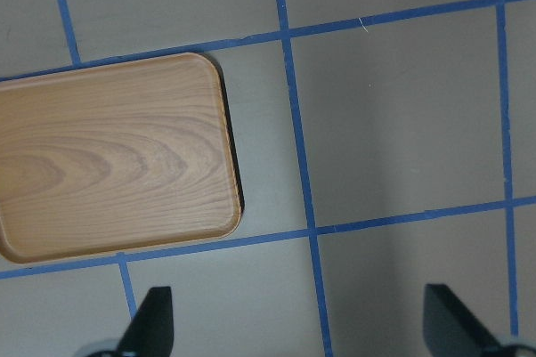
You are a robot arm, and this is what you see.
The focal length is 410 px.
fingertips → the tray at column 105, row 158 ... 39.3 cm
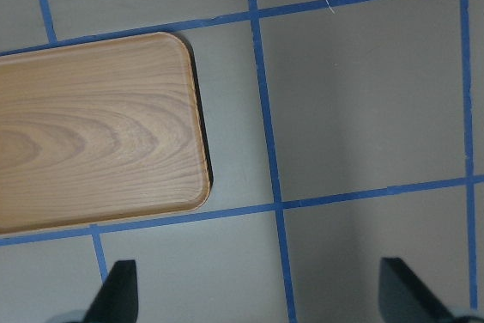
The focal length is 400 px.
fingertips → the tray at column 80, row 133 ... 39.0 cm
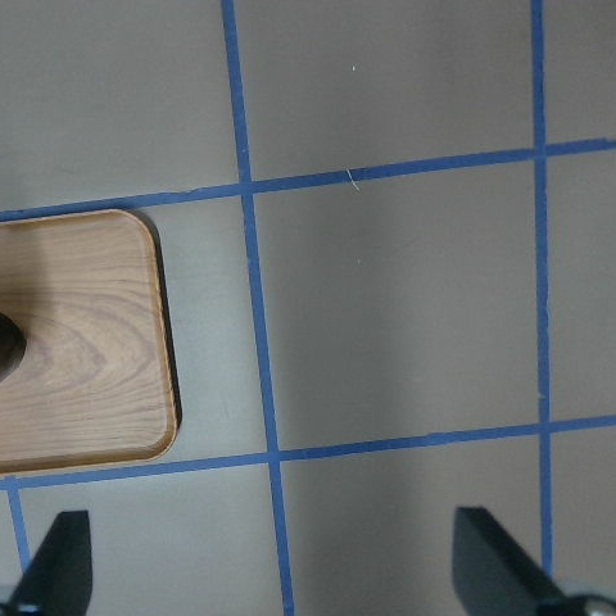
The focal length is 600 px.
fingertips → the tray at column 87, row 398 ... 39.3 cm
